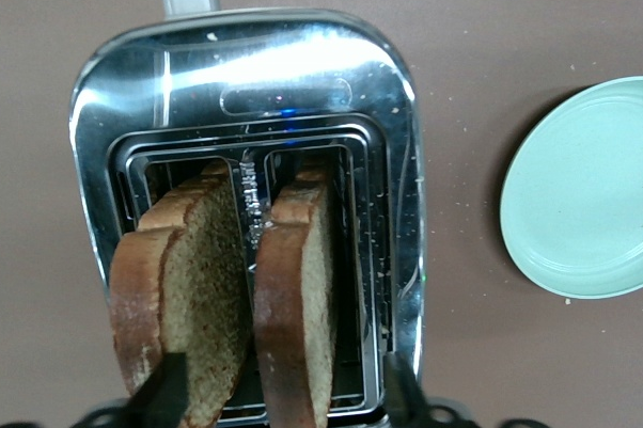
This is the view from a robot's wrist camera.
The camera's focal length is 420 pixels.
<question>Is the claim 'the bread slice at pixel (178, 299) is not on the left side of the photo' correct?</question>
<answer>no</answer>
<question>Are both of these false from the camera's view: 'the bread slice at pixel (178, 299) is left of the gripper' and 'the gripper is right of the bread slice at pixel (178, 299)'?</question>
<answer>no</answer>
